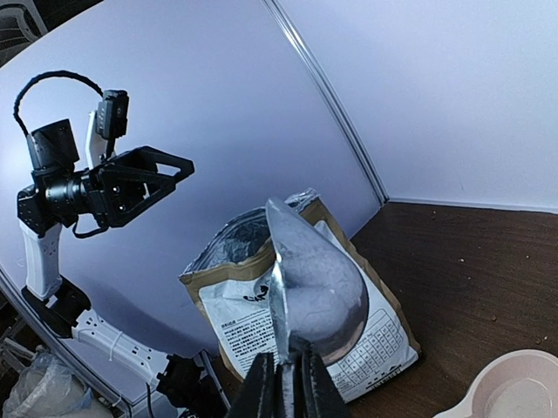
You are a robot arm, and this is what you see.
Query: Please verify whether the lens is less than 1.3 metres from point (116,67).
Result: yes
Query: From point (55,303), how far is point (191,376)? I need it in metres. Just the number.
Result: 0.292
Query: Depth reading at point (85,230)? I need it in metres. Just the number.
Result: 0.579
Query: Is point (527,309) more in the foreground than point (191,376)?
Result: yes
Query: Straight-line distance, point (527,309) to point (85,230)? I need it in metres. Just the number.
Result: 0.886
